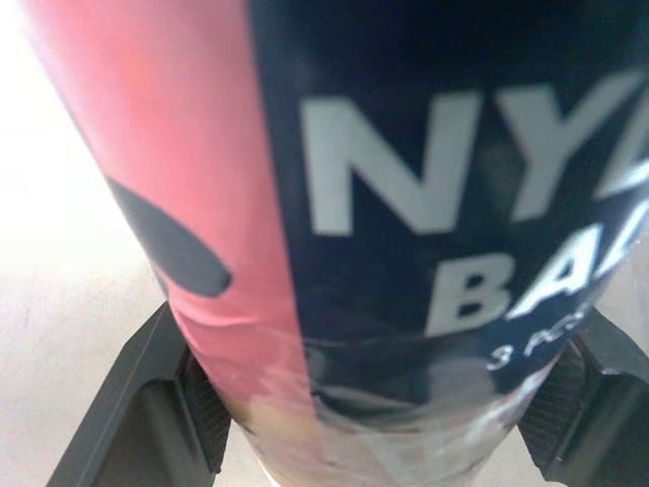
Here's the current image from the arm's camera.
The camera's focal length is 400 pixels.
Estimate how far from the lens pixel (170, 32) is. Use m. Just the number.
Answer:
0.036
Pixel (124, 75) to pixel (170, 32), how far? Use m. Just the number.
Answer:
0.008
How much distance separates the camera from pixel (270, 155)? Use m. Just the number.
Answer:
0.042
distance camera pixel (124, 75)
Use m. Just the number.
Answer:
0.041
Pixel (608, 370) — depth? Use m. Just the number.
Answer:
0.056
For the log: distance between pixel (271, 89) and pixel (239, 54)? Use m. Just the number.
Answer:
0.004
How far do you reckon pixel (270, 155) is from pixel (376, 468)? Use m. Just the number.
Answer:
0.051
Which is farther from the spot the photo was taken from, pixel (239, 54) or pixel (376, 468)?
Answer:
pixel (376, 468)
